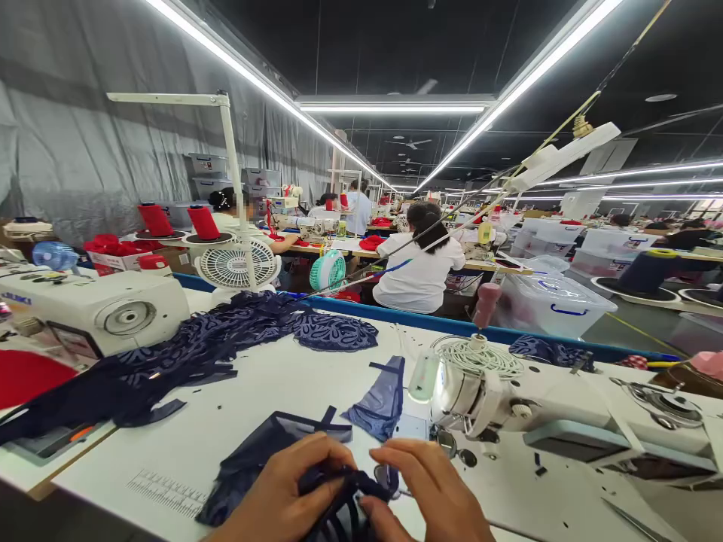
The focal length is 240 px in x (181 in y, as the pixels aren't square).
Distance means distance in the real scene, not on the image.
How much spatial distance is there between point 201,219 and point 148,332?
1.146ft

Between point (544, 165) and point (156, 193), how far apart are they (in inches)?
132.60

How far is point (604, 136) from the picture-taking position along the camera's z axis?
0.40 metres

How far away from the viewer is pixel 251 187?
11.845 feet

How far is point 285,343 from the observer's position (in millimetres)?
568

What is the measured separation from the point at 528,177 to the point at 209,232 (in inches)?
27.79

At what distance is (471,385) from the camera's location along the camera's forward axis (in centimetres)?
26.7

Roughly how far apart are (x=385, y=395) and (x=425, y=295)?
81.1 centimetres

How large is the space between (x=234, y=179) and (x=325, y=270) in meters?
0.73

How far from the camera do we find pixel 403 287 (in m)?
1.21

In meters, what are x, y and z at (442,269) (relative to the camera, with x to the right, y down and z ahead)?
(0.396, -0.014, 1.184)

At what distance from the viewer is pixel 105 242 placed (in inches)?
28.01

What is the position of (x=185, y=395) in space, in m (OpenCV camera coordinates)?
(-0.309, 0.292, 0.405)

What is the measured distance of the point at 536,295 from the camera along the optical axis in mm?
1457

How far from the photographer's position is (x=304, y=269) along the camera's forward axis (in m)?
2.42

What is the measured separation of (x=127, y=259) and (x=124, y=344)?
1.479 feet

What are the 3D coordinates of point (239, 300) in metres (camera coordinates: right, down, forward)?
(-0.356, 0.112, 0.676)

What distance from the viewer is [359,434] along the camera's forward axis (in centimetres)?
37.2
